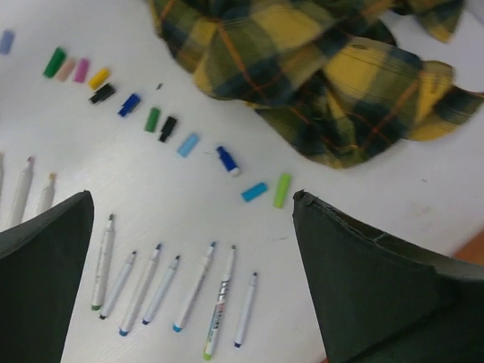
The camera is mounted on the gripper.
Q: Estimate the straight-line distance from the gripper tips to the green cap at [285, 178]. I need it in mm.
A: It's 298mm.
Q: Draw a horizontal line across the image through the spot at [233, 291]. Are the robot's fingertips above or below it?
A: In the image, the robot's fingertips are above the spot at [233, 291].
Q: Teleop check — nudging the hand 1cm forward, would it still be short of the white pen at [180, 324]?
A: Yes
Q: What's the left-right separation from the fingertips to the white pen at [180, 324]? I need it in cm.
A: 1.7cm to the left, roughly.
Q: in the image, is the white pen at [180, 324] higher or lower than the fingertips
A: The white pen at [180, 324] is lower in the image.
